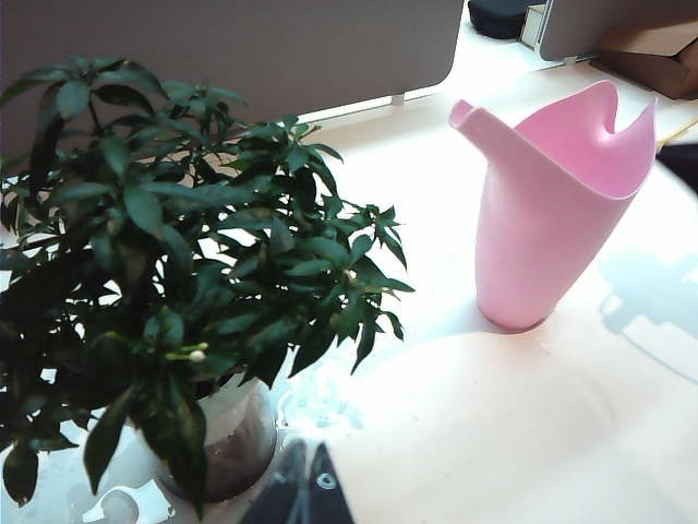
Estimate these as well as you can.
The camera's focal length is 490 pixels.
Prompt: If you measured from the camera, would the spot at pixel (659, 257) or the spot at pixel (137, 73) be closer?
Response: spot at pixel (137, 73)

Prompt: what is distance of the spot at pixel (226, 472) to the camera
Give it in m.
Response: 0.381

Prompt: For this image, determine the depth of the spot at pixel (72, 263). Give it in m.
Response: 0.171

